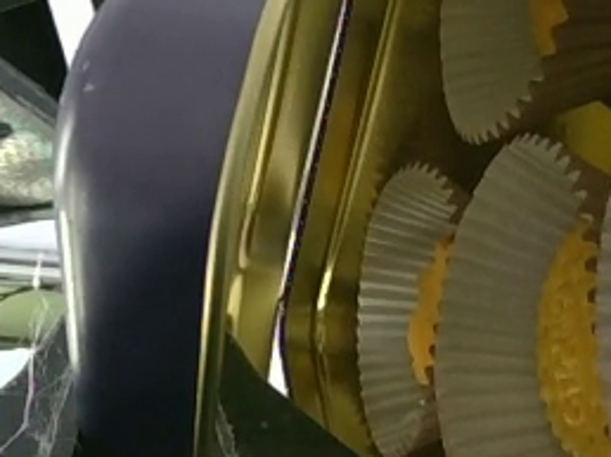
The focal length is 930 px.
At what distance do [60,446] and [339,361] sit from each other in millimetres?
203

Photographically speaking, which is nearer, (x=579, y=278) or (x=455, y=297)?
(x=579, y=278)

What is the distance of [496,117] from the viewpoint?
0.213 meters

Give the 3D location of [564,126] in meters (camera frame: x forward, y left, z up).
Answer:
(0.191, -0.050, 0.020)

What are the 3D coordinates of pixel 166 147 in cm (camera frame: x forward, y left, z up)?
(7.3, 1.1, 0.6)

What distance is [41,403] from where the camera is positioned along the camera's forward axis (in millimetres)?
95

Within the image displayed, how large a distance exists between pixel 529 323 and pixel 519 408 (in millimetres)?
18

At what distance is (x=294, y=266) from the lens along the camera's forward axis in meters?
0.282

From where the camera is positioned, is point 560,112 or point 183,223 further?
point 560,112

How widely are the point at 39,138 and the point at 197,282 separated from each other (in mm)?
153

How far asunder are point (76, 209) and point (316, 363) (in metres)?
0.215

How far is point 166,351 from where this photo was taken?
3.15 inches

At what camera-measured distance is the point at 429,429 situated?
0.238 m

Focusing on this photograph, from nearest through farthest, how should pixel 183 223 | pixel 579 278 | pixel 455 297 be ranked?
pixel 183 223 → pixel 579 278 → pixel 455 297

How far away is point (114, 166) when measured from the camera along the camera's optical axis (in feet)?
0.239

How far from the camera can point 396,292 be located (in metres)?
0.276

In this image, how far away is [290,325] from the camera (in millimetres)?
289

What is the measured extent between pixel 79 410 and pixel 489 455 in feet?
0.429

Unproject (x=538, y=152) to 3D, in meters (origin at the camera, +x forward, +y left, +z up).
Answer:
(0.187, -0.044, 0.015)

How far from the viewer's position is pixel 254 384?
10.4cm

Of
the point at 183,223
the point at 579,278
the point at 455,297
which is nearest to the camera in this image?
the point at 183,223

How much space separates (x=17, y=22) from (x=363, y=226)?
5.16 inches
